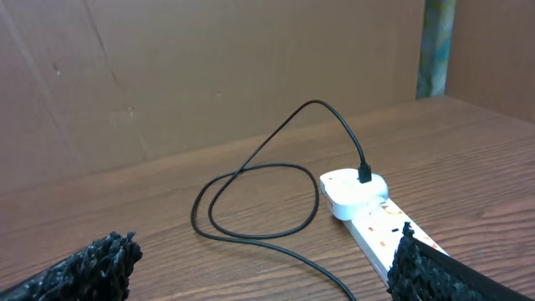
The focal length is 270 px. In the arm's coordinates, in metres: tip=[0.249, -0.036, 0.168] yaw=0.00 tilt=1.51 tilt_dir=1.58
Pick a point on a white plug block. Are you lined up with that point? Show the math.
White plug block: pixel (361, 204)
Going straight down, the gripper lands: below the image
Offset right in the image ~ 0.087 m
Offset up in the image ~ 0.174 m
Image right, in the arm's axes = (cos(yaw), sin(yaw)) = (cos(0.00), sin(0.00)) = (1.000, 0.000)
Image up, in the arm's axes = (-sin(yaw), cos(yaw)) = (0.000, 1.000)
Move = offset right * image right + offset up * image up = 0.087 * (1.000, 0.000) + 0.174 * (0.000, 1.000) = (0.087, 0.174) m
New position = tip + move = (0.249, -0.036) + (0.087, 0.174) = (0.336, 0.138) m
Distance to move = sqrt(0.087**2 + 0.174**2) = 0.195 m
Lined up (within 0.02 m)? 0.195 >= 0.02, so no
